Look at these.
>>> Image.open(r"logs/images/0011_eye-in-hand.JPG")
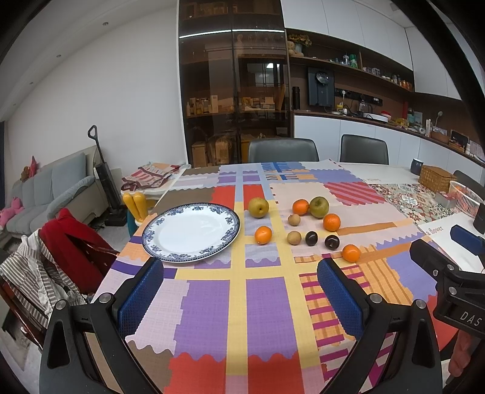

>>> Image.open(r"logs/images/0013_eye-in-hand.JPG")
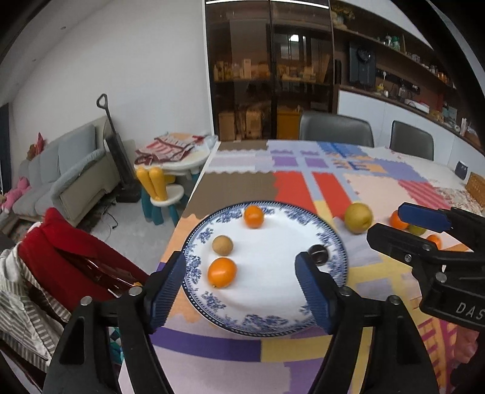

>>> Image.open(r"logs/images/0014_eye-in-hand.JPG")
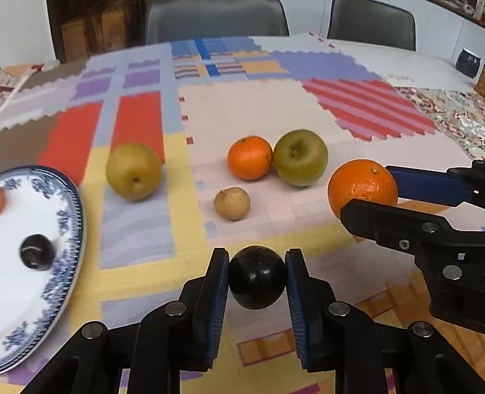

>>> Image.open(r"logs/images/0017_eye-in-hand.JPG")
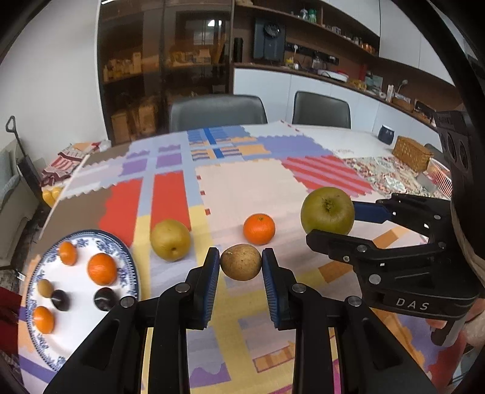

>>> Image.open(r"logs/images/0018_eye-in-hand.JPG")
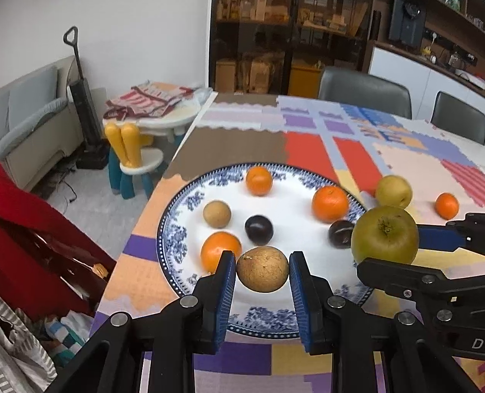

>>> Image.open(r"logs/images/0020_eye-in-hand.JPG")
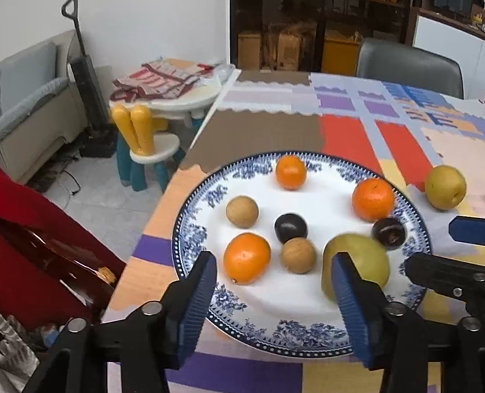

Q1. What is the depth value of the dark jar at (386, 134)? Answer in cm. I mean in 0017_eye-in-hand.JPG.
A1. 69.3 centimetres.

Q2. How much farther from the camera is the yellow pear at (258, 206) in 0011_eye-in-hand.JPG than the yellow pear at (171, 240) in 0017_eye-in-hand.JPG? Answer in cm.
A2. 23.0 centimetres.

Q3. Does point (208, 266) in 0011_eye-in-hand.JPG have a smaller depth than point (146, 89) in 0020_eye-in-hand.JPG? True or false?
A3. True.

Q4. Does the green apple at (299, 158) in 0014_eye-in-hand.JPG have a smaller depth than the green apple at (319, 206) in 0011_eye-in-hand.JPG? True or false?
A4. True.

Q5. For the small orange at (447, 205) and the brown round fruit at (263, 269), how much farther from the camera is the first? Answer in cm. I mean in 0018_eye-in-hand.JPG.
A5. 12.8 centimetres.

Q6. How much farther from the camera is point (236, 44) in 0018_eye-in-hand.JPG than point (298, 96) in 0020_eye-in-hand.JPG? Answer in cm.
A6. 68.1 centimetres.

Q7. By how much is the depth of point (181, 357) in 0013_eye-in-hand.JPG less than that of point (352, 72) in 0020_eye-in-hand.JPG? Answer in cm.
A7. 98.3 centimetres.

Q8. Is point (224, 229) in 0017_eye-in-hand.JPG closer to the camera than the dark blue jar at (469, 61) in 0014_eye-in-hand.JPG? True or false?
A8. True.

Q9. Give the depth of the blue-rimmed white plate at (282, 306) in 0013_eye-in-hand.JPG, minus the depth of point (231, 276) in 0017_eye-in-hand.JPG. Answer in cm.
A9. 6.4 centimetres.

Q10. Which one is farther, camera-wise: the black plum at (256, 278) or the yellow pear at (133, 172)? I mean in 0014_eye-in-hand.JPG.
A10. The yellow pear.

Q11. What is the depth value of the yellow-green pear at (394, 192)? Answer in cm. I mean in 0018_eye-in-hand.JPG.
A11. 23.6 centimetres.

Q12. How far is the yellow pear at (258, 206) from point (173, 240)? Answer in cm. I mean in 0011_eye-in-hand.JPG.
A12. 20.0 centimetres.

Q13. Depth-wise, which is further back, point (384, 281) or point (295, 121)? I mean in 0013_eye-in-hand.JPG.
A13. Point (295, 121).

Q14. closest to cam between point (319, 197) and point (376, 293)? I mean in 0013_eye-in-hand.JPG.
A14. Point (376, 293).

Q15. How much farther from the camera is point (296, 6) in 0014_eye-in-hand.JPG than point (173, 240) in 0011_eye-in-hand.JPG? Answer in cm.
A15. 63.2 centimetres.

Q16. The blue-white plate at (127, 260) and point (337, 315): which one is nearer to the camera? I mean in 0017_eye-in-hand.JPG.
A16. Point (337, 315).

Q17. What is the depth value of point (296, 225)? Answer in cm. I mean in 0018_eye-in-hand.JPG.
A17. 23.8 centimetres.

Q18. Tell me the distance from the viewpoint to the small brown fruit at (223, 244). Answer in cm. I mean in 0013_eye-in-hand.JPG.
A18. 23.5 centimetres.

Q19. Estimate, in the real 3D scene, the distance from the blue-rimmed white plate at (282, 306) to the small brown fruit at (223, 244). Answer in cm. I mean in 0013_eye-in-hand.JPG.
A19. 10.6 centimetres.

